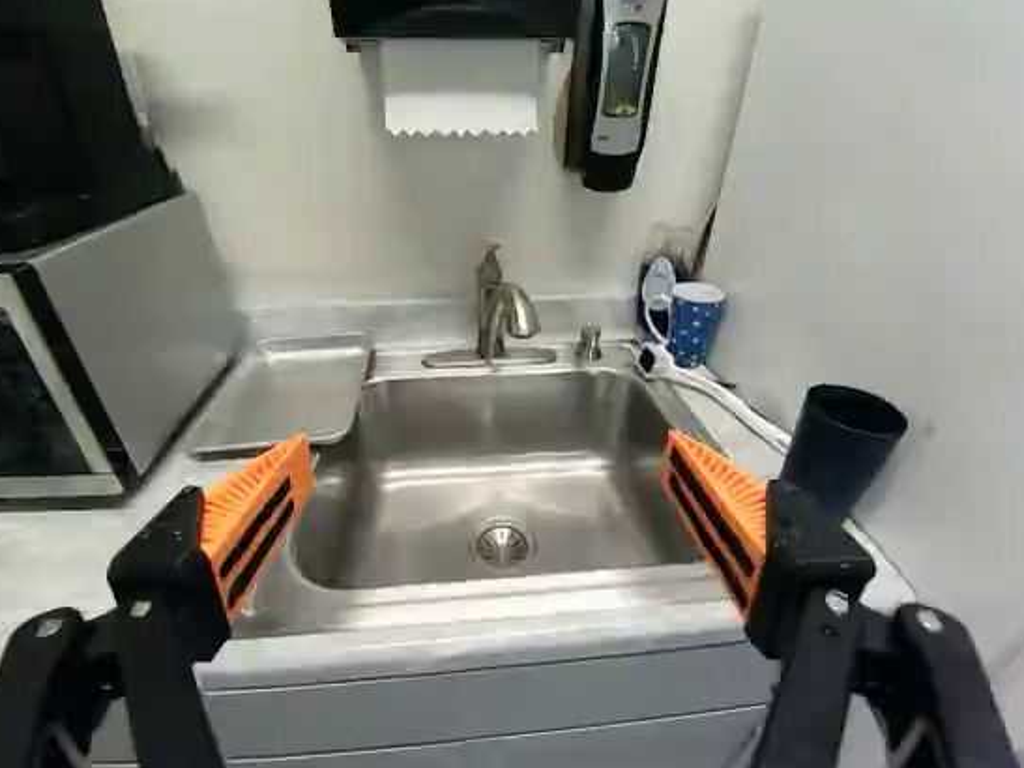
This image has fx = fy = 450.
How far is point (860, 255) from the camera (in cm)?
51.6
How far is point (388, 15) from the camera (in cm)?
50.7
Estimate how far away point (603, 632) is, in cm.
43.7
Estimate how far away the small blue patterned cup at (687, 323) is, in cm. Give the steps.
Real size: about 8.2 cm
Opposite edges: (669, 318), (716, 331)
Size in the image = sqrt((716 - 669)^2 + (331 - 318)^2) = 49 px
Distance = focal length * real size / size in the image = 450 * 8.2 / 49 = 75.3 cm
